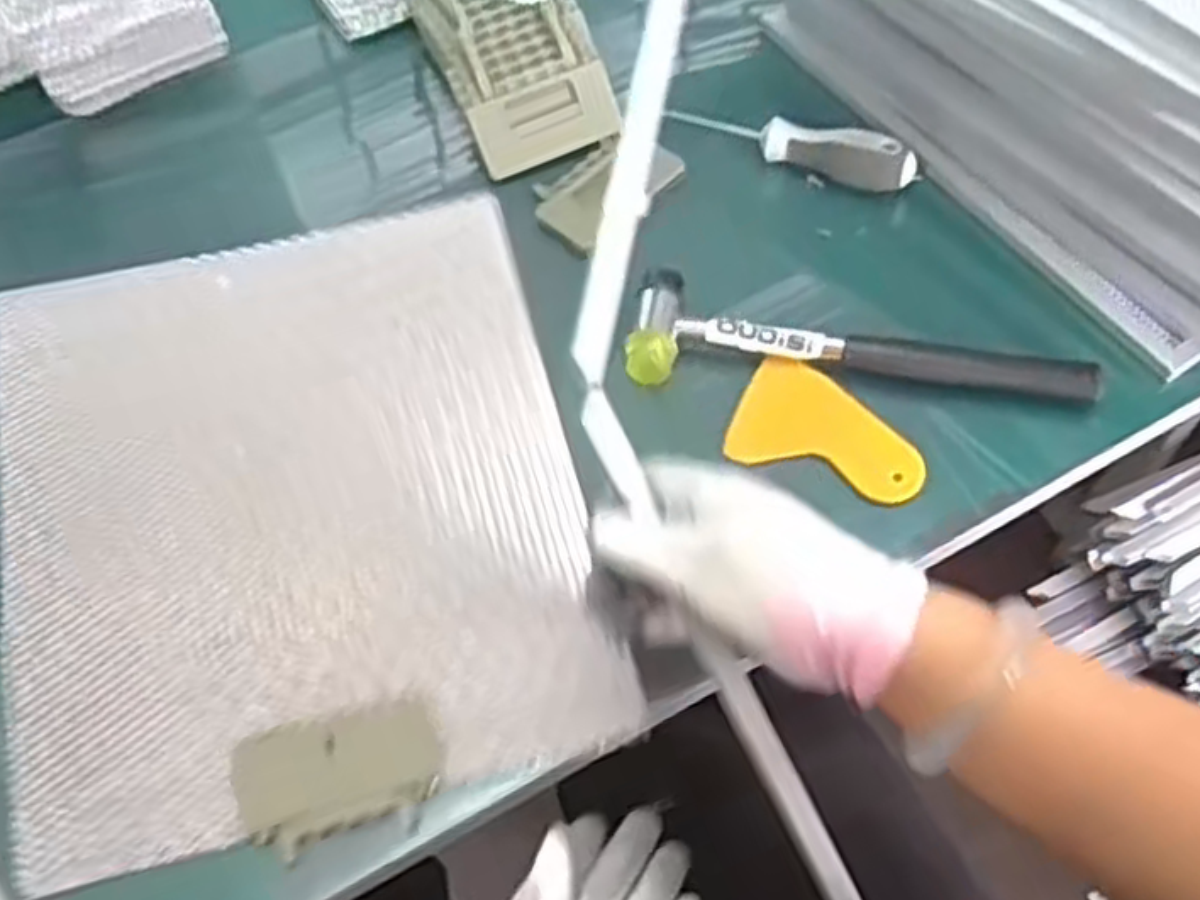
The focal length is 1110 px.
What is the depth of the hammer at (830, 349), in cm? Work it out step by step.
Edges: (624, 346), (1100, 368)
Real span parallel to the image plane ≈ 24.8 cm
Apparent span = √((1100 - 624)² + (368 - 346)²) = 477 px
Distance from the camera = focal length × real span / apparent span = 1110 × 24.8 / 477 = 57.7 cm
